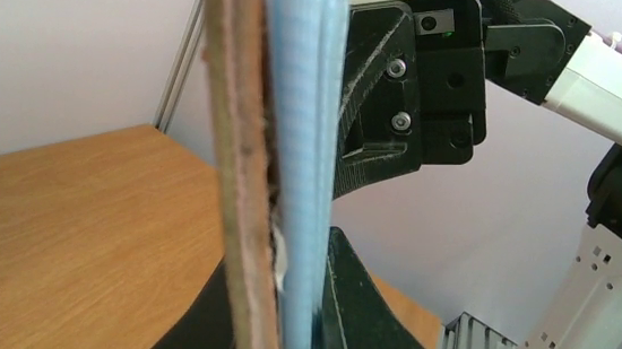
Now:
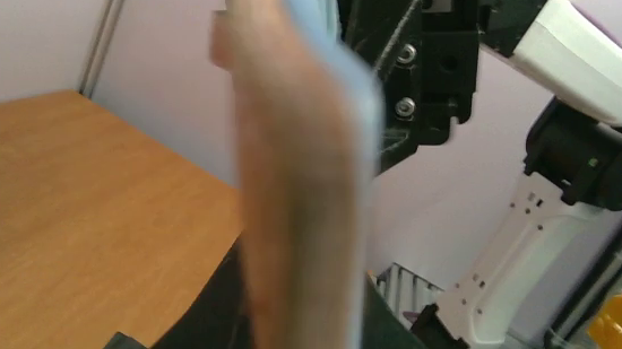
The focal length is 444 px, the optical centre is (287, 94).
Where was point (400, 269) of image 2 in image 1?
[471, 319]
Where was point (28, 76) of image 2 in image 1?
[112, 111]
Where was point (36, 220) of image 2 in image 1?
[117, 248]
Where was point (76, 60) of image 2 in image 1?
[154, 97]
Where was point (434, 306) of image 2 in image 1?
out of view
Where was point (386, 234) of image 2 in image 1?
[454, 280]
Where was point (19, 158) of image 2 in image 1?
[103, 188]
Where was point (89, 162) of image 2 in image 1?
[164, 194]
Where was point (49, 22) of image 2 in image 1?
[132, 62]
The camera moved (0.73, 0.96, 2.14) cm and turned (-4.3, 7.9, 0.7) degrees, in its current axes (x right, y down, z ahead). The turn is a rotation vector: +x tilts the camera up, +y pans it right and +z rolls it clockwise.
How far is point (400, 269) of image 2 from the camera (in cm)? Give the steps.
In image 1: (471, 319)
Lens distortion: small
Without the rotation = (471, 319) rotated by (4.3, -7.9, -0.7) degrees = (400, 268)
Parallax in y = 268 - 269 = -1 px, too small to triangulate
Depth ~ 82.4 cm
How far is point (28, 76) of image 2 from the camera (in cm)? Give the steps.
In image 1: (112, 111)
Lens distortion: small
Without the rotation = (112, 111) rotated by (4.3, -7.9, -0.7) degrees = (37, 80)
Parallax in x = 37 - 28 = 9 px, too small to triangulate
Depth ~ 79.9 cm
